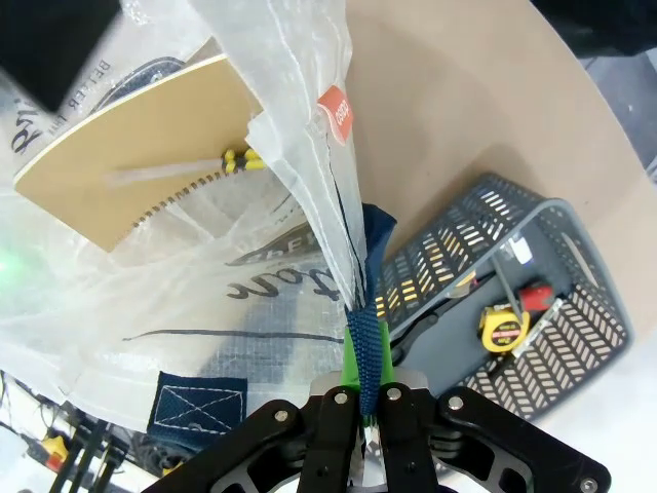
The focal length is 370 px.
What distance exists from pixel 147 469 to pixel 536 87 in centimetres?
106.1

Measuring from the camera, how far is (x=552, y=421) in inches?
20.11

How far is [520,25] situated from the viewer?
0.28 meters

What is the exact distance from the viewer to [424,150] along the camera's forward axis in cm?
33.7

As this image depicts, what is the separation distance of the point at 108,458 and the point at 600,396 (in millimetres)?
1079

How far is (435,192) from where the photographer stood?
354mm

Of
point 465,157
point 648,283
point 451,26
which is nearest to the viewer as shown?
point 451,26

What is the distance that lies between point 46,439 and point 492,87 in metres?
1.15

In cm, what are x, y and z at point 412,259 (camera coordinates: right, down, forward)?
(7.6, 0.5, 33.8)

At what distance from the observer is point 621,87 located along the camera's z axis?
1.03m

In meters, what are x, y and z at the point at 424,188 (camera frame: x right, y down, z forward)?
(0.093, -0.064, 0.353)

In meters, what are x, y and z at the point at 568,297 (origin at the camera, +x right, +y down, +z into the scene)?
(0.303, 0.055, 0.404)

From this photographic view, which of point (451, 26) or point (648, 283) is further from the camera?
point (648, 283)

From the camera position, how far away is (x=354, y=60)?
0.30 metres

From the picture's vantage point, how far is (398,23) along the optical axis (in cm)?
28.5

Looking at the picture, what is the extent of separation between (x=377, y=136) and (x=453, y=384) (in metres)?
0.34

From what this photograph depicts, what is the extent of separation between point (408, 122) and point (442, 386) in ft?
1.13

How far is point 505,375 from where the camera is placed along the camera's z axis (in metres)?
0.42

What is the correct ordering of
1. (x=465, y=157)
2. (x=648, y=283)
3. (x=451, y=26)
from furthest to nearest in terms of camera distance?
(x=648, y=283) → (x=465, y=157) → (x=451, y=26)

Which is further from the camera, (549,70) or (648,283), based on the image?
(648,283)

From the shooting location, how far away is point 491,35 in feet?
0.93

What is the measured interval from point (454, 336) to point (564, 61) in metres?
0.34

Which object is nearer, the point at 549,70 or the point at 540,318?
the point at 549,70
